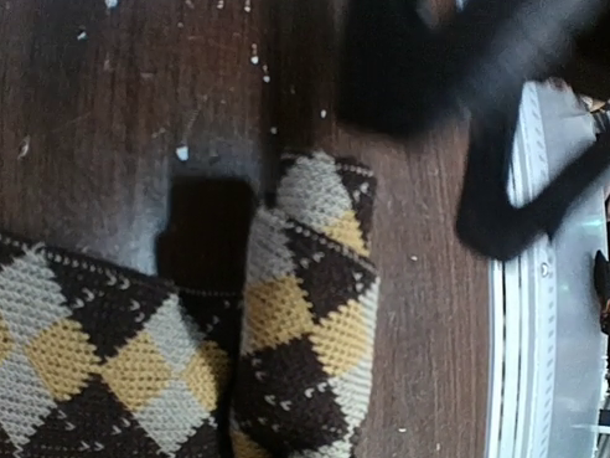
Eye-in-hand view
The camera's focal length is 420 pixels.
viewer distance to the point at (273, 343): 2.9 in
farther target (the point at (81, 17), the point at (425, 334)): The point at (425, 334)
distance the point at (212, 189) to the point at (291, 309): 1.5 in
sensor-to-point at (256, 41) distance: 4.3 in
